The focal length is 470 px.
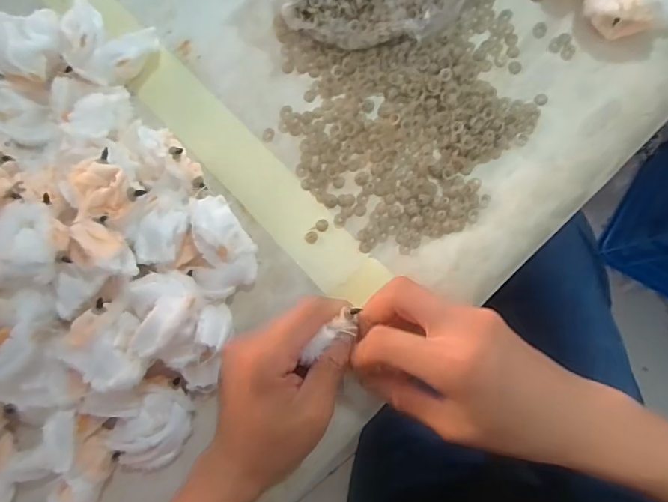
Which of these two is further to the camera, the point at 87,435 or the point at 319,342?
the point at 87,435

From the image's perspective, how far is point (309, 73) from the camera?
14.57 inches

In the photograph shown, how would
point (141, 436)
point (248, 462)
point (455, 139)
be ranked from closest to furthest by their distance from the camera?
1. point (248, 462)
2. point (141, 436)
3. point (455, 139)

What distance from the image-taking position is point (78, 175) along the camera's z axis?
0.301 m

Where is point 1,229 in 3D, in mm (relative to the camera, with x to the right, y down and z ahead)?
(-194, -11, 271)

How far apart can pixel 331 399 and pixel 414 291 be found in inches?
3.25

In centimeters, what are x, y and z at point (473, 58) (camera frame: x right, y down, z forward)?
(10.1, -13.8, 36.2)

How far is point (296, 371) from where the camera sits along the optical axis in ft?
0.919

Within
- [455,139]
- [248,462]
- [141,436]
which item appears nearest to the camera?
[248,462]

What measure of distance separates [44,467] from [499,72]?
16.44 inches

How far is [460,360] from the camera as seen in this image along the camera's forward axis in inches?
9.58

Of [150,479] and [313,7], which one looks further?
[313,7]

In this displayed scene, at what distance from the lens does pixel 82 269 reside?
11.65 inches

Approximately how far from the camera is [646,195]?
38.73 inches

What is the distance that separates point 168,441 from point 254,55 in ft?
0.958

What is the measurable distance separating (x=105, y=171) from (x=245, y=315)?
0.434 ft

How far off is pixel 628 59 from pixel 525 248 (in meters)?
0.154

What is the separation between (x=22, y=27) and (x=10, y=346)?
219 mm

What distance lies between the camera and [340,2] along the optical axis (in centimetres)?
36.4

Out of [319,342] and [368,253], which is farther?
[368,253]

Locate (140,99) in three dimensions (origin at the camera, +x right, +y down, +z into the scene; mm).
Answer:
(-152, -116, 376)

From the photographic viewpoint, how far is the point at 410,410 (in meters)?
0.277

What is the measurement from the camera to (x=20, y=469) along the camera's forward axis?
29.7 centimetres
